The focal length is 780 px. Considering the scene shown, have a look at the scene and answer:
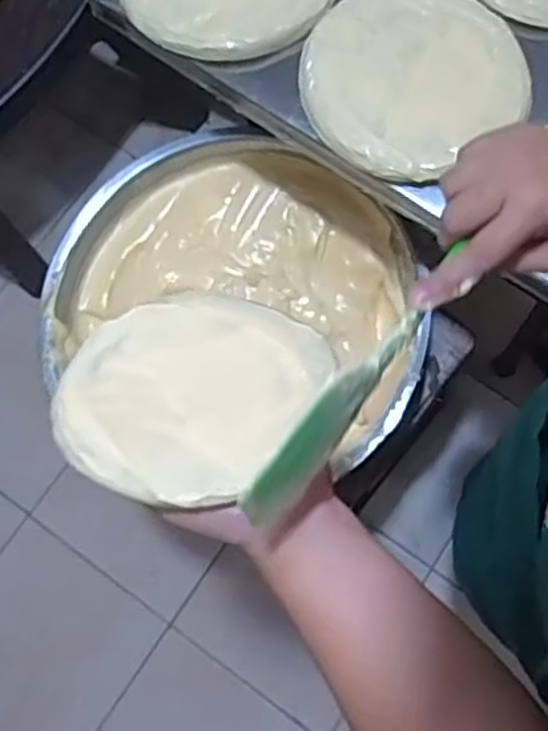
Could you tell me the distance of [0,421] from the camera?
1462 mm

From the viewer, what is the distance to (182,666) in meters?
1.341

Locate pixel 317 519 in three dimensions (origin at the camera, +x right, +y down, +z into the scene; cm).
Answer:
(2.5, 7.8, 42.2)

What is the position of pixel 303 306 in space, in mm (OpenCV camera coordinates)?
(36, -68, 856)

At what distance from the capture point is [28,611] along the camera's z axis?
4.528ft

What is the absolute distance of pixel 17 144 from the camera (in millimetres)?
1471

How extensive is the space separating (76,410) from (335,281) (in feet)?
1.527

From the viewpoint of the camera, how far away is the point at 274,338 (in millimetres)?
472

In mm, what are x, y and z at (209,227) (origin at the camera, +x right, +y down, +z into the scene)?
(-67, -156, 868)

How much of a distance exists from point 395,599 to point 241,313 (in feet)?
0.620

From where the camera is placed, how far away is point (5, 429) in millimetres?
1458

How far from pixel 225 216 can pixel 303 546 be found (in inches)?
20.60

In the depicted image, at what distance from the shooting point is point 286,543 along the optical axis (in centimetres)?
41.7

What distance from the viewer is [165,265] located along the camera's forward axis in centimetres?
86.2

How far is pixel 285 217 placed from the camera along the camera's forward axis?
0.858 meters
